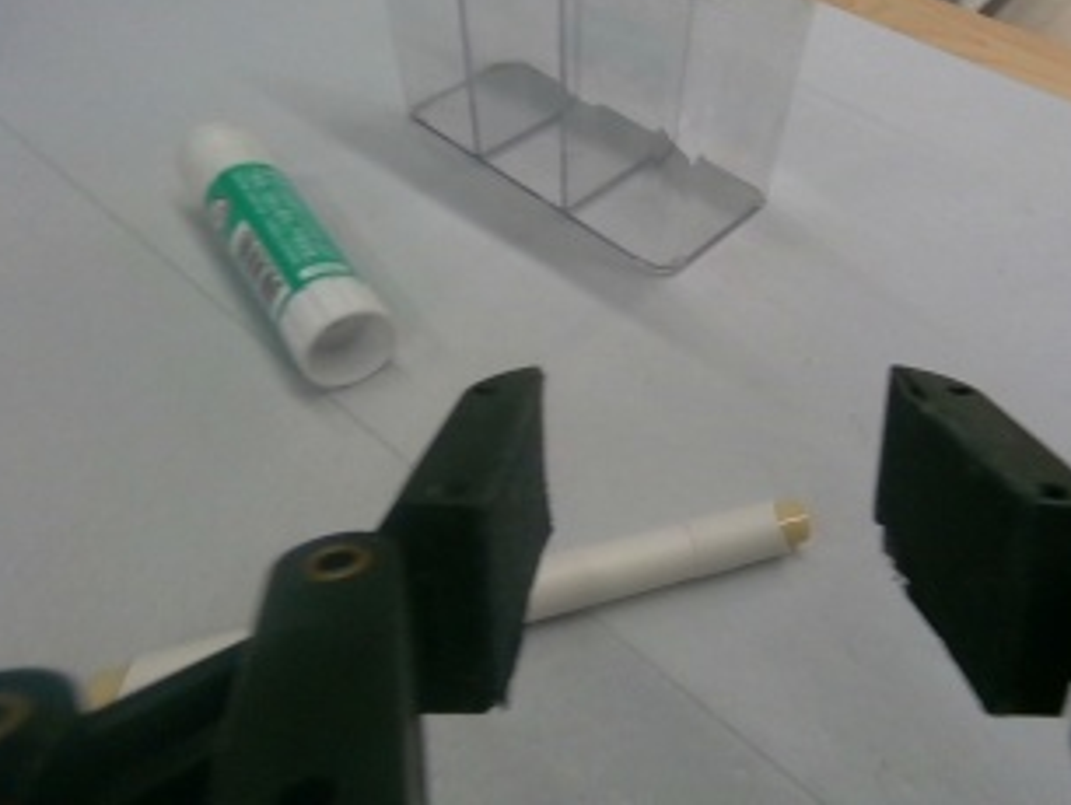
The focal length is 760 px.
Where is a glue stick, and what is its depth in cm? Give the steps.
Position in the image: (320, 306)
Edges: (245, 276), (321, 226)
Size in the image = √((321 − 245)² + (276 − 226)²) = 91 px
True size ≈ 2.3 cm
Depth = focal length × true size ÷ size in the image = 760 × 2.3 ÷ 91 = 19.2 cm
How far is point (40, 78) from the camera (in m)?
0.282
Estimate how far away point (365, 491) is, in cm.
18.1
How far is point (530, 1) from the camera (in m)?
0.211
